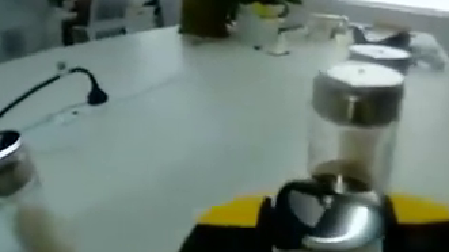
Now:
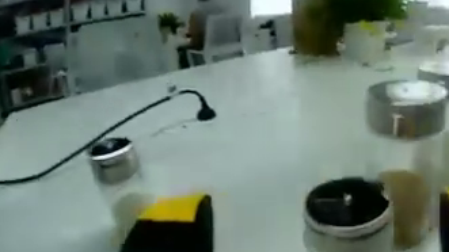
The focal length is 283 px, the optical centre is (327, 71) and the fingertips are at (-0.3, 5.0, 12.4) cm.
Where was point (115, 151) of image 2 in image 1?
[4, 149]
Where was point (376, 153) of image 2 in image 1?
[322, 139]
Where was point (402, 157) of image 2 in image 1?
[356, 143]
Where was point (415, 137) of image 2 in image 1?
[374, 121]
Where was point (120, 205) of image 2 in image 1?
[18, 224]
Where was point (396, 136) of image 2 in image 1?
[351, 120]
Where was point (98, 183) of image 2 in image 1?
out of view
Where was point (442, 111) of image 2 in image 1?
[401, 95]
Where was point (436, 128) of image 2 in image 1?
[395, 111]
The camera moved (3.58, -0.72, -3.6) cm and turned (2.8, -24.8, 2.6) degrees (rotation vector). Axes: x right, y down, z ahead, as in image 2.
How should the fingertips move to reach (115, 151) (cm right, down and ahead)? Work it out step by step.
Same point in image 1: (4, 149)
Lens distortion: too large to triangulate
Depth ≈ 17.2 cm
Right of the camera ≈ -16.9 cm
Down from the camera ≈ 6.4 cm
Offset = (right, down, depth) - fingertips = (-16.9, 6.4, 17.2) - (-0.3, 5.0, 12.4) = (-16.6, 1.4, 4.8) cm
Between the fingers? no
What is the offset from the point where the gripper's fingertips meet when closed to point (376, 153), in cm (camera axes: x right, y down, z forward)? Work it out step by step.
Same point in image 1: (322, 139)
Lens distortion: small
With the camera's turn undone = (322, 139) rotated by (-2.8, 24.8, -2.6) degrees = (457, 159)
Shift in x = 457 - 376 = 81 px
Pixels from centre = 457 - 327 = 130 px
Depth = (focal length · move right - pixels from centre · move ahead) / shift = (283 · 3.58 - 130 · (-3.6)) / 81 = (1013.14 - (-468)) / 81 = 1481.14 / 81 = 18.3 cm
Right of the camera ≈ 3.3 cm
Down from the camera ≈ 5.6 cm
Offset = (right, down, depth) - fingertips = (3.3, 5.6, 18.3) - (-0.3, 5.0, 12.4) = (3.6, 0.6, 5.9) cm
Between the fingers? no
